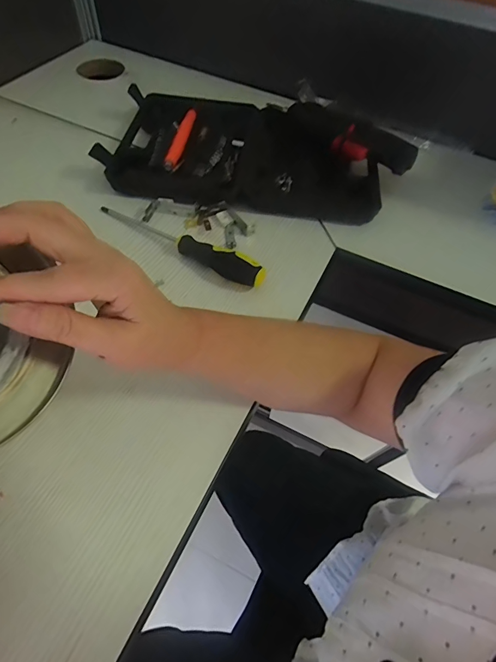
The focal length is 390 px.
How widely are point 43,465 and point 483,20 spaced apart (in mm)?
685

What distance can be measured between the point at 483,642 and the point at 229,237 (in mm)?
403

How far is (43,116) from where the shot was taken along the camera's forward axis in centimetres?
58.1

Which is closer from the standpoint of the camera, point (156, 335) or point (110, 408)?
point (156, 335)

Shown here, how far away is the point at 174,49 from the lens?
1000mm

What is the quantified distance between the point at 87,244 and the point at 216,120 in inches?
17.27

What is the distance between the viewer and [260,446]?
0.60m

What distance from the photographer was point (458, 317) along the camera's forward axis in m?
0.47

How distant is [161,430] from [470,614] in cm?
24.0

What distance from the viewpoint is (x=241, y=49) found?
33.43 inches

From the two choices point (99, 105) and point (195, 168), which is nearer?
point (195, 168)

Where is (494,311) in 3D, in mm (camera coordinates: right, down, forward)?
(275, -22, 438)

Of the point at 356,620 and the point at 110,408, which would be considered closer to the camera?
the point at 356,620

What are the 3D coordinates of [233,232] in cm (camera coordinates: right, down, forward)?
(-1.7, -11.8, 47.0)

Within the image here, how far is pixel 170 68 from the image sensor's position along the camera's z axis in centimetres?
68.3

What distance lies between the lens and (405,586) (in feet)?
0.81

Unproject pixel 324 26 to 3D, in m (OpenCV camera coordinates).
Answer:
(0.124, -0.494, 0.637)

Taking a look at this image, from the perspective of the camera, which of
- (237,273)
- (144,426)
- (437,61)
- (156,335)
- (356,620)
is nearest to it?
(156,335)

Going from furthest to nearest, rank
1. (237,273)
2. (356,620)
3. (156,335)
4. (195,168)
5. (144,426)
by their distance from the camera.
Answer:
(195,168)
(237,273)
(144,426)
(356,620)
(156,335)

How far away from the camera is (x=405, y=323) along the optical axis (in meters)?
0.55

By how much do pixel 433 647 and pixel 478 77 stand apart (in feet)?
2.18

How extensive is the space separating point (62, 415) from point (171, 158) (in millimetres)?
334

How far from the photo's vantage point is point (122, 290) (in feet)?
0.71
